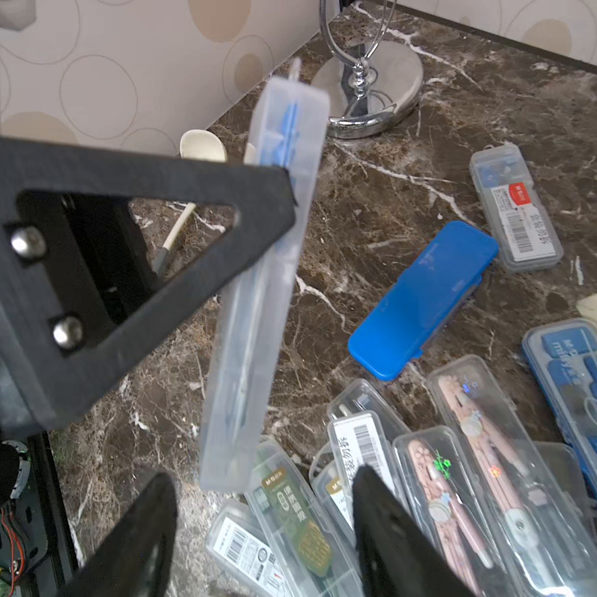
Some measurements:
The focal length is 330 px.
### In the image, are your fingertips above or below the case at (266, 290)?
below

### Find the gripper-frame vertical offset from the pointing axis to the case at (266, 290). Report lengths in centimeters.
4.5 cm up

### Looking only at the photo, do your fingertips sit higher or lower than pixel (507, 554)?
higher

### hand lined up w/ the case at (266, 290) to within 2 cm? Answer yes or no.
no

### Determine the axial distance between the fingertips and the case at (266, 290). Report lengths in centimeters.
roughly 2.8 cm

